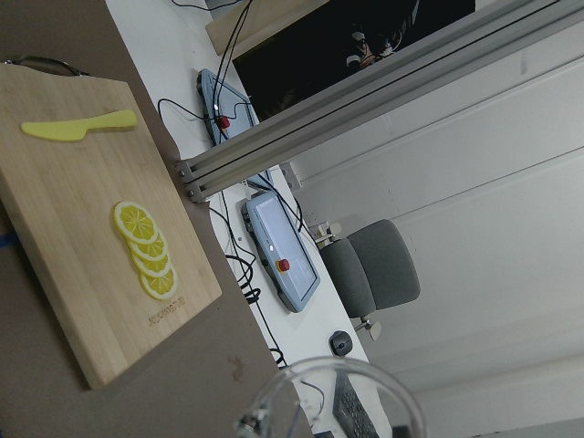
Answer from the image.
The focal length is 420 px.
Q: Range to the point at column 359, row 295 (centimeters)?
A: 211.9
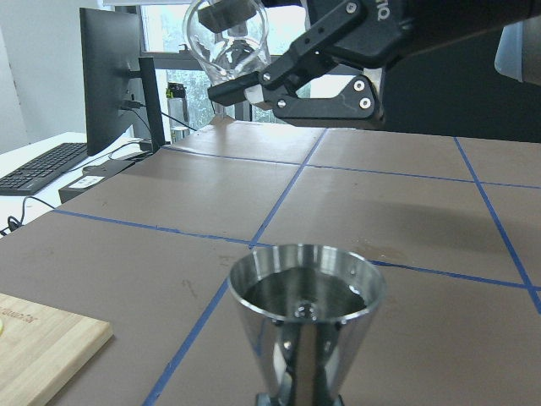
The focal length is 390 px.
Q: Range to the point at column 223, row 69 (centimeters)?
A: 24.4
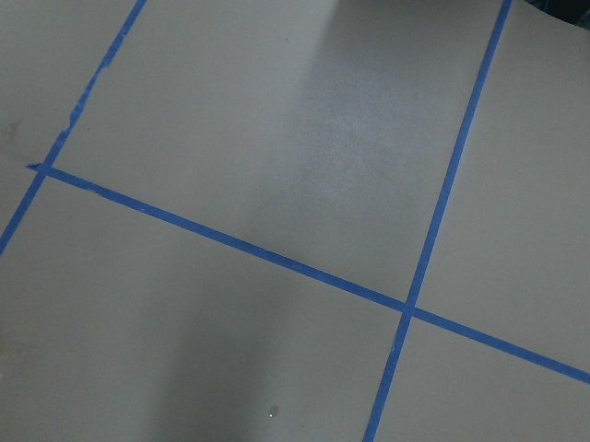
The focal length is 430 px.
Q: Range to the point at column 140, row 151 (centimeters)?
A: 45.1
